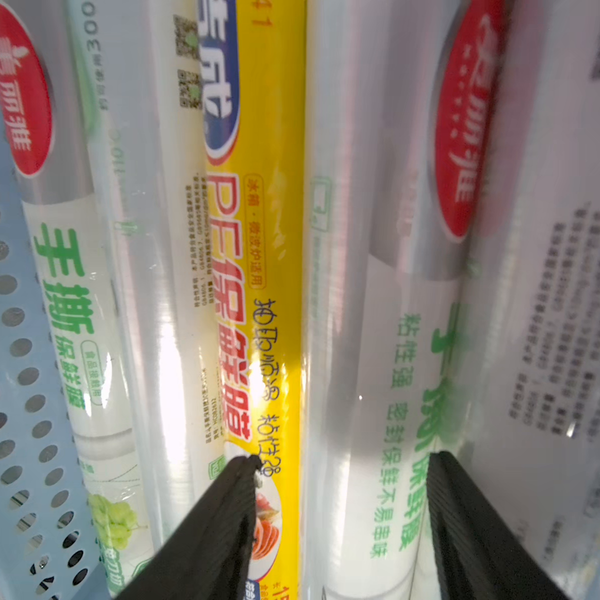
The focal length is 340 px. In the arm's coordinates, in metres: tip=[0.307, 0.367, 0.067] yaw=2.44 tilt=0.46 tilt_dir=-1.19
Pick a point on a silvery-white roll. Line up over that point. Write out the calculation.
Silvery-white roll: pixel (358, 311)
Where the gripper would land: (347, 470)
Error right in the image ≈ 0.004 m
Error up in the image ≈ 0.047 m
Image right, in the arm's axes = (cos(yaw), sin(yaw)) = (cos(2.44), sin(2.44)) = (-0.764, 0.645)
Image up, in the arm's axes = (-sin(yaw), cos(yaw)) = (-0.645, -0.764)
Move = error right × image right + error up × image up = 0.004 × (-0.764, 0.645) + 0.047 × (-0.645, -0.764) = (-0.033, -0.033) m
Target = tip + move = (0.307, 0.367) + (-0.033, -0.033) = (0.274, 0.334) m
Length of the move = √((-0.033)² + (-0.033)²) = 0.047 m
Lined up already (within 0.02 m)? 0.047 ≥ 0.02, so no
